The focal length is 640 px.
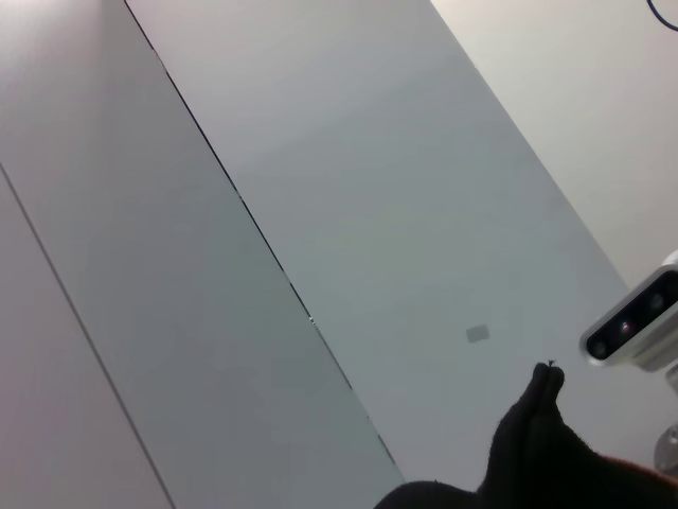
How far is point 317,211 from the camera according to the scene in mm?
982

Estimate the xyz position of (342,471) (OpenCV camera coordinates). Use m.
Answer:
(0.014, 0.276, 0.836)

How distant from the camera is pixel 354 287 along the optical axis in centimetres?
96.4

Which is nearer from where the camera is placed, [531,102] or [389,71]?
[389,71]

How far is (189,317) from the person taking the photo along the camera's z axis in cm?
75.4

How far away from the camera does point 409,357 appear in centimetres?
94.0

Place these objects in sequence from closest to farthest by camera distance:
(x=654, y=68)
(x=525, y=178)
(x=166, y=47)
(x=525, y=178) → (x=166, y=47) → (x=654, y=68)

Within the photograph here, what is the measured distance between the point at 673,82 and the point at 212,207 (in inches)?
49.06

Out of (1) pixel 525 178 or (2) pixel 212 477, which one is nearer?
(2) pixel 212 477

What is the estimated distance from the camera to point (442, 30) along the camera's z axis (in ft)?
3.130

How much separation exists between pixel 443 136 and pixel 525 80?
830mm

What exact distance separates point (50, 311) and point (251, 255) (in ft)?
1.230

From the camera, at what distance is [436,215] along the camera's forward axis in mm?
938

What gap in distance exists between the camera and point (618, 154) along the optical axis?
1.593m

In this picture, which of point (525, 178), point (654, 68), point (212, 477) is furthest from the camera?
point (654, 68)

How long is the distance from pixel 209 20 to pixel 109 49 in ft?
0.595

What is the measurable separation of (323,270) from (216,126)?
0.943 feet

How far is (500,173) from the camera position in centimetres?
92.1

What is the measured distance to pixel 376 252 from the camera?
37.70 inches

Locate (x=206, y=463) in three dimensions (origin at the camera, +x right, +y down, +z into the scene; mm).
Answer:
(-126, 207, 653)

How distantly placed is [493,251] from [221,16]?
1.833 ft

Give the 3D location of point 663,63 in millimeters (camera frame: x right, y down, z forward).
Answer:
(806, -473, 1583)

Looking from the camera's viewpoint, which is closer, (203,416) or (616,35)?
(203,416)
